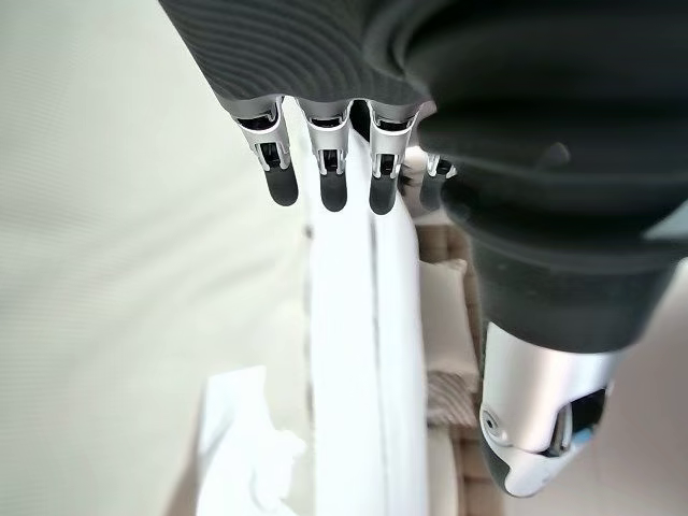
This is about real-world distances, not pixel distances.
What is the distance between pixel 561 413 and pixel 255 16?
0.313ft

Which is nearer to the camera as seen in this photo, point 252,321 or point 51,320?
point 51,320

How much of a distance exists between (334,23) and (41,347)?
29.3 cm

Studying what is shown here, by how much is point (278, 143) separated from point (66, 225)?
0.217 m

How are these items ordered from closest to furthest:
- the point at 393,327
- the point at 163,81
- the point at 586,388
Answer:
the point at 586,388 → the point at 163,81 → the point at 393,327

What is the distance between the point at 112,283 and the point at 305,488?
34.9 centimetres

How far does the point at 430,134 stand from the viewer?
0.064m

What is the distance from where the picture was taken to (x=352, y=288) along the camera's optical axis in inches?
27.69

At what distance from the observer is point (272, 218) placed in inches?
17.41

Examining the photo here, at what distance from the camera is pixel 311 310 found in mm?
526

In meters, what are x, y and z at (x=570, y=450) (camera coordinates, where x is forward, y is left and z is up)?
(0.071, -0.045, -0.036)

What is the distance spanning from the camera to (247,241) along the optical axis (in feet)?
1.290

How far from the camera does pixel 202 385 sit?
31.3 centimetres

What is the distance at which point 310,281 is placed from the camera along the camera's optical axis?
20.85 inches

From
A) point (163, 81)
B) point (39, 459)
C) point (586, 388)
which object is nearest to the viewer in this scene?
point (586, 388)

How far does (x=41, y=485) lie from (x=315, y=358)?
33.3 cm

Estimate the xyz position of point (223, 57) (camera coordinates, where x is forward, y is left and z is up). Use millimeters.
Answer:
(74, 29, 48)

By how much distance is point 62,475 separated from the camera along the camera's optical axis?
23.4 centimetres

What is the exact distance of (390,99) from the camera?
0.083 metres

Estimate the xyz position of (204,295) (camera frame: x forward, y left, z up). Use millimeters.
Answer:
(333, 148, -16)

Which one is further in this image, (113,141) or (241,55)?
(113,141)

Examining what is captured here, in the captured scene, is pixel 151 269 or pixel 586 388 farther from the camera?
pixel 151 269

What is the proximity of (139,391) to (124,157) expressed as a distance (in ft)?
0.642
